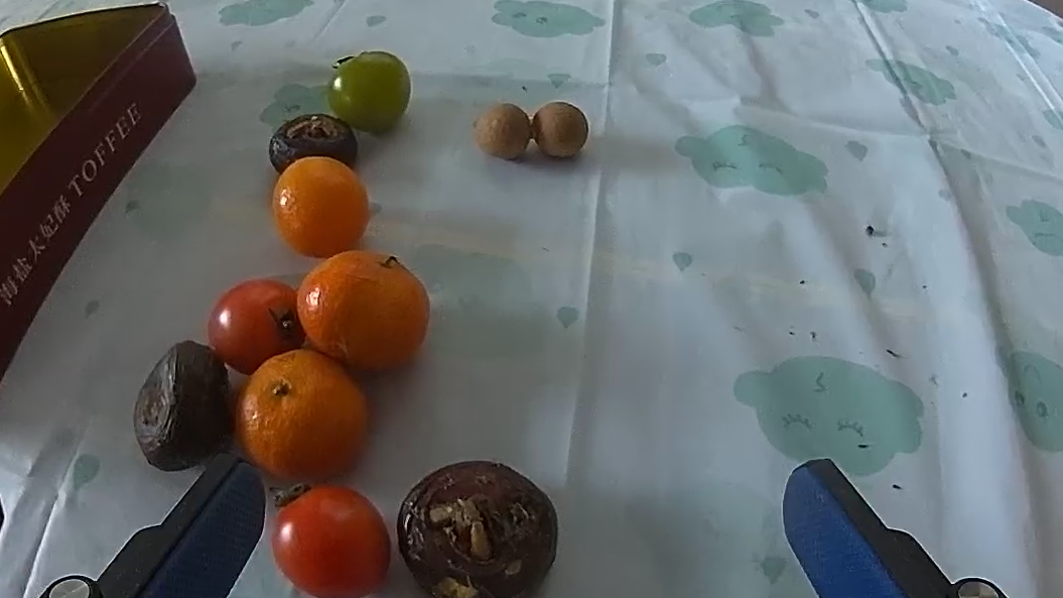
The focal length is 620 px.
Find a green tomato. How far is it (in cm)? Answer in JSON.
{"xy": [370, 86], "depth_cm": 24.6}
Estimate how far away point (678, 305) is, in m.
0.207
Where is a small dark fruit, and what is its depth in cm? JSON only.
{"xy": [308, 135], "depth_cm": 23.6}
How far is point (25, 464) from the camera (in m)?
0.163
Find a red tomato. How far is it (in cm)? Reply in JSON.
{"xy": [330, 541], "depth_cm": 13.6}
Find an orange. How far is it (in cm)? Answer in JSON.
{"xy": [365, 309], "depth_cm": 16.9}
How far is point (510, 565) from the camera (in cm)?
13.8
